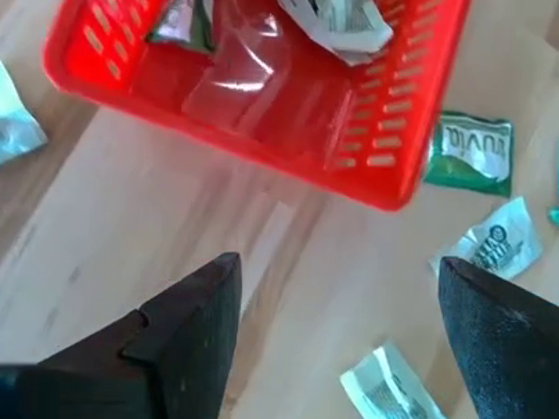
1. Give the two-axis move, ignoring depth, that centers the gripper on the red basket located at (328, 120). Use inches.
left 0.0 in, up 0.8 in
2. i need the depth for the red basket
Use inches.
7.7 in
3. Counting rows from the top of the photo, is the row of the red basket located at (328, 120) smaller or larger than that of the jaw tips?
smaller
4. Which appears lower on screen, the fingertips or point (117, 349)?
point (117, 349)
